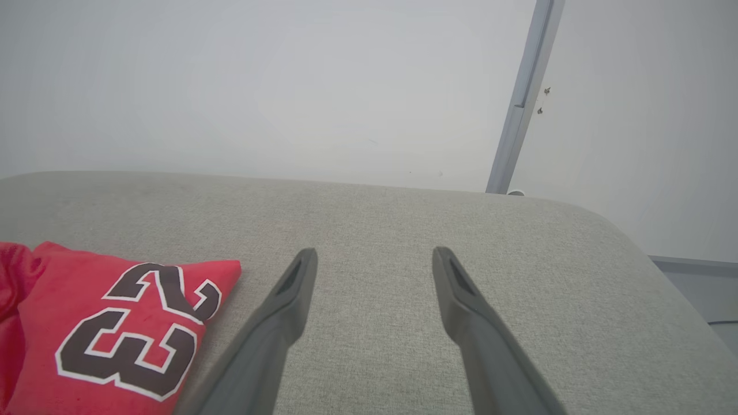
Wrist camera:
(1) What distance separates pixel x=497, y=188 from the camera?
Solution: Roughly 67.4 cm.
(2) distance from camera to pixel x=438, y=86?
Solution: Roughly 52.6 cm.
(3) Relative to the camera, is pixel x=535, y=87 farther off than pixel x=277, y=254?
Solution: Yes.
